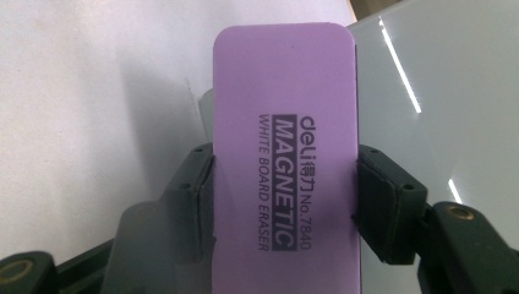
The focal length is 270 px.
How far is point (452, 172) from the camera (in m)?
0.098
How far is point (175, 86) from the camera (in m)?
0.137
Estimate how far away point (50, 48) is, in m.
0.102
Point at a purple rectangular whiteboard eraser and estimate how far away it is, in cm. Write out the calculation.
Position in the image: (287, 249)
Opposite edges: (216, 158), (355, 158)
Size in pixels = 355 - 216 = 139 px
Physical size: about 4.1 cm
Depth = focal length * physical size / size in pixels = 270 * 4.1 / 139 = 8.0 cm
